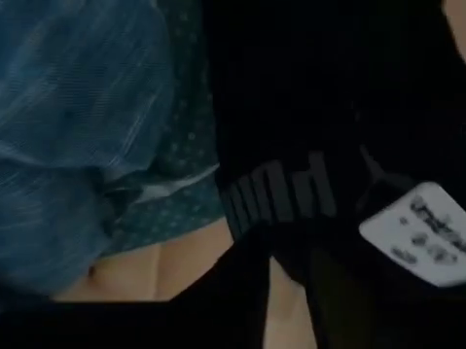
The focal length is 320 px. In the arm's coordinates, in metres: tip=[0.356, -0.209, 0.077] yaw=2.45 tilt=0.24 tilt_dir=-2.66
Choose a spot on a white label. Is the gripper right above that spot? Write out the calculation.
White label: at (425, 232)
Going straight down, the gripper lands at: (268, 196)
Offset right in the picture ≈ 0.047 m
Offset up in the picture ≈ 0.000 m
Picture right, in the arm's axes = (cos(yaw), sin(yaw)) = (cos(2.45), sin(2.45)) = (-0.770, 0.638)
Picture up, in the arm's axes = (-sin(yaw), cos(yaw)) = (-0.638, -0.770)
Move = offset right · picture right + offset up · picture up = 0.047 · (-0.770, 0.638) + 0.000 · (-0.638, -0.770) = (-0.036, 0.030) m
New position = tip + move = (0.356, -0.209) + (-0.036, 0.030) = (0.320, -0.179) m
Distance to move = √((-0.036)² + 0.030²) = 0.047 m
Lined up (within 0.02 m)? 0.047 ≥ 0.02, so no
